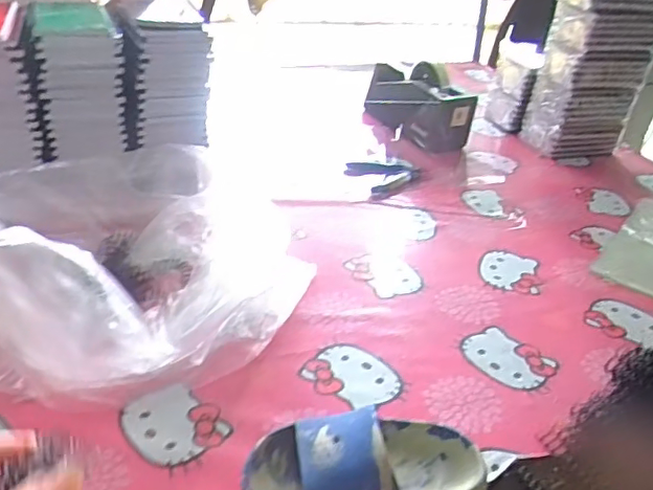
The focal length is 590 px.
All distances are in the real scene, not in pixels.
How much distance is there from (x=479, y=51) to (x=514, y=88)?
1.12 meters

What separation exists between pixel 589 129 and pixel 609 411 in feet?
2.17

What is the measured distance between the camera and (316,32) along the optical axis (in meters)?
1.75

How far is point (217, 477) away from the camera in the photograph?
0.43 m

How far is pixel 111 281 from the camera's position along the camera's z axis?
0.45 metres

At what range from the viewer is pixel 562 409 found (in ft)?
1.71

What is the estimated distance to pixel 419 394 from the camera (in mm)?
530

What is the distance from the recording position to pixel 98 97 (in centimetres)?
66.4

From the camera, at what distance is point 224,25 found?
158.1 cm

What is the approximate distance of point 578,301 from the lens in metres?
0.67

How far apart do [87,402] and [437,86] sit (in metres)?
0.73

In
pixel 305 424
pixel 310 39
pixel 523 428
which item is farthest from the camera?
pixel 310 39

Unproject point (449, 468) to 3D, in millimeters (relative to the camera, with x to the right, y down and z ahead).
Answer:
(92, 168, 449)

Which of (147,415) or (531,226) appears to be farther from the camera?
(531,226)

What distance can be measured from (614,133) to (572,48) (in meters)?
0.19

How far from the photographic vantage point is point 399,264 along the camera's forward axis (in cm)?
68.8

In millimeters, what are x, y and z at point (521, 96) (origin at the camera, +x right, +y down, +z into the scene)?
(342, -261, 1057)

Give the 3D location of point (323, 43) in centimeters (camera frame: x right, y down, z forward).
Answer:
(-0.8, -57.1, 166.8)

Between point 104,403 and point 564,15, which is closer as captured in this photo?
point 104,403

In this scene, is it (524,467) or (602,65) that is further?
(602,65)

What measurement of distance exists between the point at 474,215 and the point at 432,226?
3.16 inches

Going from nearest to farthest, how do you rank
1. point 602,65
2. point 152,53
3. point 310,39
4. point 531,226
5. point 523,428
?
point 523,428 → point 152,53 → point 531,226 → point 602,65 → point 310,39

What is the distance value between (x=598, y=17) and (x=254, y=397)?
755mm
